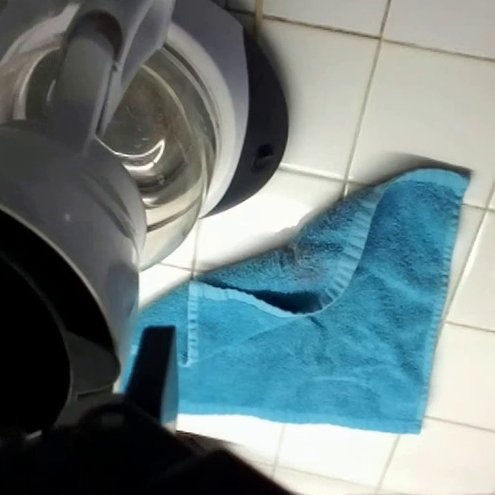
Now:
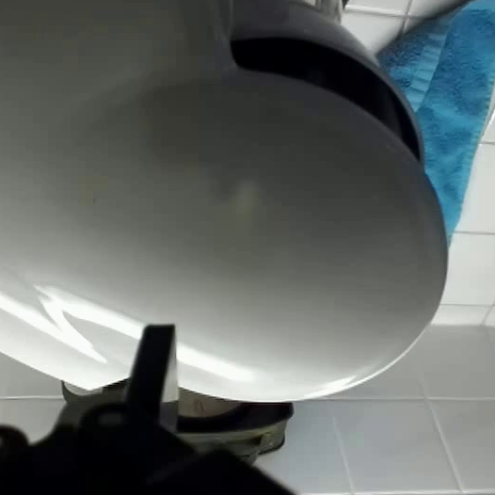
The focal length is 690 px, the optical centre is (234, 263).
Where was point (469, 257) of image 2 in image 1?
[447, 448]
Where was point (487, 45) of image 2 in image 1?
[436, 219]
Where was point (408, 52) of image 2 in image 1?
[341, 216]
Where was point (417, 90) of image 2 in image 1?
[350, 257]
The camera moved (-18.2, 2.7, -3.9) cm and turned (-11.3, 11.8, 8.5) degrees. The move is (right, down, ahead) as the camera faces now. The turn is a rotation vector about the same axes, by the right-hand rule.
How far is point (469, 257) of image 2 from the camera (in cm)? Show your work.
Match in image 1: (447, 448)
Lens distortion: small
Without the rotation = (447, 448) rotated by (11.3, -11.8, -8.5) degrees = (308, 282)
Parallax in x = 308 - 469 = -161 px
Pixels from centre = 308 - 234 = 74 px
Depth = (focal length × move right - pixels from centre × move ahead) / parallax = (690 × (-18.2) - 74 × (-3.9)) / (-161) = (-12558 - (-288.6)) / (-161) = -12269.4 / (-161) = 76.2 cm
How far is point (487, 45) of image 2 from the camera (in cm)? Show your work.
Match in image 1: (436, 219)
Lens distortion: small
Without the rotation = (436, 219) rotated by (11.3, -11.8, -8.5) degrees = (274, 64)
Parallax in x = 274 - 487 = -213 px
Pixels from centre = 274 - 234 = 40 px
Depth = (focal length × move right - pixels from centre × move ahead) / parallax = (690 × (-18.2) - 40 × (-3.9)) / (-213) = (-12558 - (-156)) / (-213) = -12402 / (-213) = 58.2 cm
